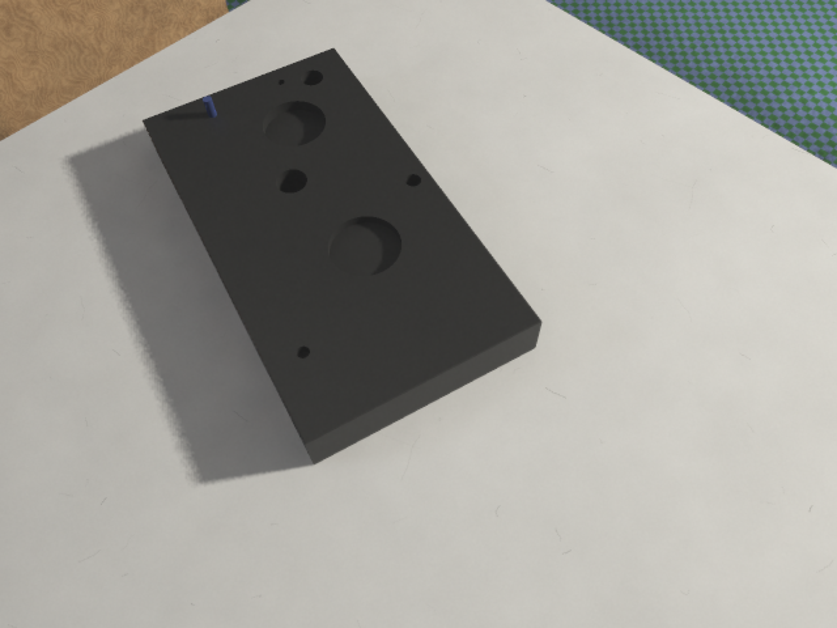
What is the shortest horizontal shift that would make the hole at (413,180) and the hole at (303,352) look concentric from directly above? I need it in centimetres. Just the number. 10.4
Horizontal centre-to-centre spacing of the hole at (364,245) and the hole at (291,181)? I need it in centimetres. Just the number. 5.4
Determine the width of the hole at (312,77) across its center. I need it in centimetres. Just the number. 1.2
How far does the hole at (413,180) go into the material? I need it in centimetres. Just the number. 0.6
